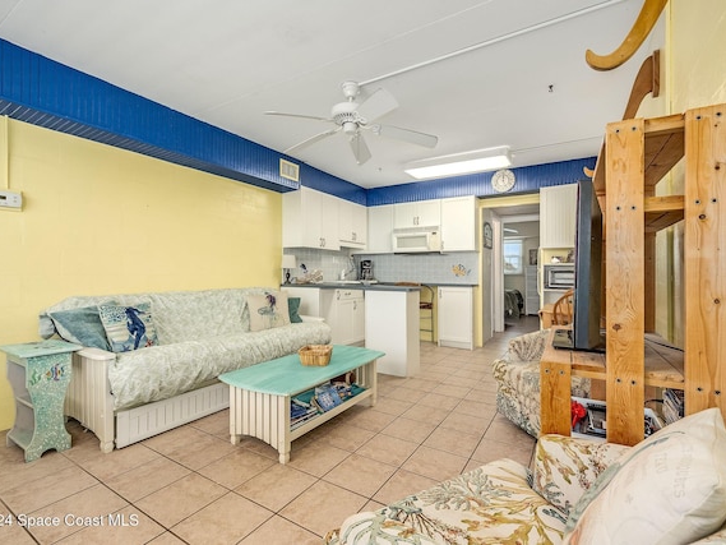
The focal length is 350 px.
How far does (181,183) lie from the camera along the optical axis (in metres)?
3.77

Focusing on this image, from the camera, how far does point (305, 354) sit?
2.59m

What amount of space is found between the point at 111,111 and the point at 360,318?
3.71 meters

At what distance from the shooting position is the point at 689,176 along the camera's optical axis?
3.21 ft

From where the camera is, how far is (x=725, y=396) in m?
0.94

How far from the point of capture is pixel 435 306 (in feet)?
18.6

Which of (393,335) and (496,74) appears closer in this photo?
(496,74)

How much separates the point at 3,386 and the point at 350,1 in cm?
357

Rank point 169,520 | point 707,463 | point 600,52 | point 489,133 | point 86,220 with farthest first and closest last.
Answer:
1. point 489,133
2. point 86,220
3. point 600,52
4. point 169,520
5. point 707,463

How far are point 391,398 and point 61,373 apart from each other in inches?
95.8

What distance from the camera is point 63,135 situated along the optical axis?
293 centimetres

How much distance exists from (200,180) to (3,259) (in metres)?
1.83

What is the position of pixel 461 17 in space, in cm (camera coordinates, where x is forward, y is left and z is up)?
(207, -60, 154)

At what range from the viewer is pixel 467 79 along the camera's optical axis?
8.98ft

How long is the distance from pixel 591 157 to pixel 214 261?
4954 millimetres

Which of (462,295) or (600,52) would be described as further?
(462,295)

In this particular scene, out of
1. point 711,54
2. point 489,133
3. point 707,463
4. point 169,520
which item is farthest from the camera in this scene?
point 489,133

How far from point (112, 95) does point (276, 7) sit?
1.76 metres

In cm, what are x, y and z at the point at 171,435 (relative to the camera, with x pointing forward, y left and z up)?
(256, 139, -119)

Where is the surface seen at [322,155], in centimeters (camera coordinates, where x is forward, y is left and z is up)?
(452, 53, 153)

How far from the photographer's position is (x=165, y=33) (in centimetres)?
227

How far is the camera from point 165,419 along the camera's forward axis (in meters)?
2.62
